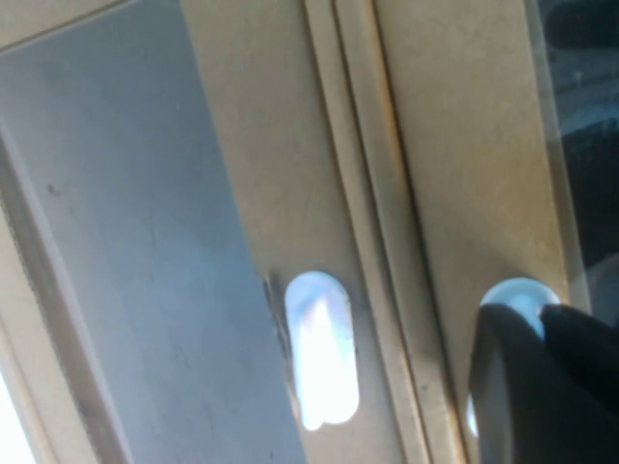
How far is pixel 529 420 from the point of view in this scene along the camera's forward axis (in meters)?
0.07

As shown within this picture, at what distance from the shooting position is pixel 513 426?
67 millimetres

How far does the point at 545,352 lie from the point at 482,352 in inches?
0.86

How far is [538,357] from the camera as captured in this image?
8.9 cm

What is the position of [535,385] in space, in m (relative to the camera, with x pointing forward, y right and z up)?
(0.079, 0.031, -0.020)

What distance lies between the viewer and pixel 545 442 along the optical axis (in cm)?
6.1

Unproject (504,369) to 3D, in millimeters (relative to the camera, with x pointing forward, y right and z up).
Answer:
(87, 30, -19)

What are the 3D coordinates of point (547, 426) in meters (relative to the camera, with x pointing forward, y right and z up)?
(0.066, 0.028, -0.021)

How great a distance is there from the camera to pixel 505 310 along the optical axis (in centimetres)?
11.1

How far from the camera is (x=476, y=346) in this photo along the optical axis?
0.12 metres

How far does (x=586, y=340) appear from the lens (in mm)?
95

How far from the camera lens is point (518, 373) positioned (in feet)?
0.27

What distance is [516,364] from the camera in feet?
0.28
